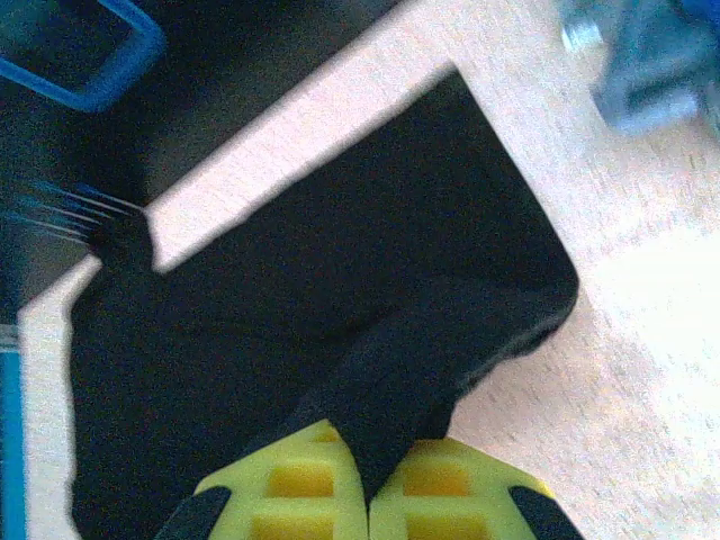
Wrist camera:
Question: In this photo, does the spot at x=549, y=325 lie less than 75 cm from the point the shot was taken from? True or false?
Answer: True.

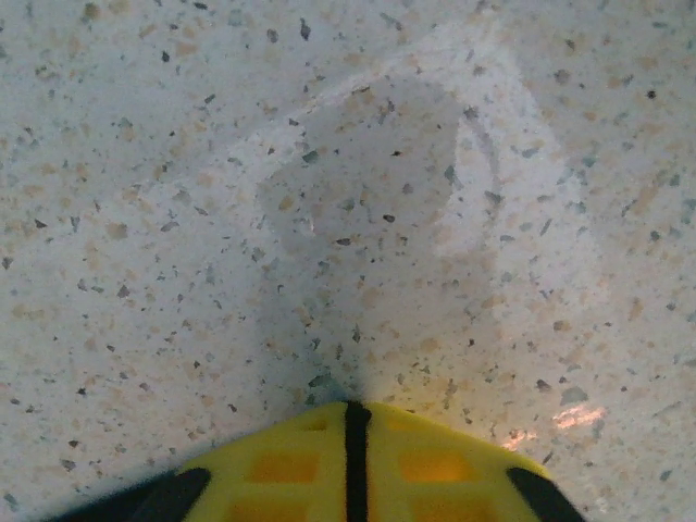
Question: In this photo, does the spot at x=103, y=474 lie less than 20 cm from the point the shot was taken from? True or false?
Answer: True.

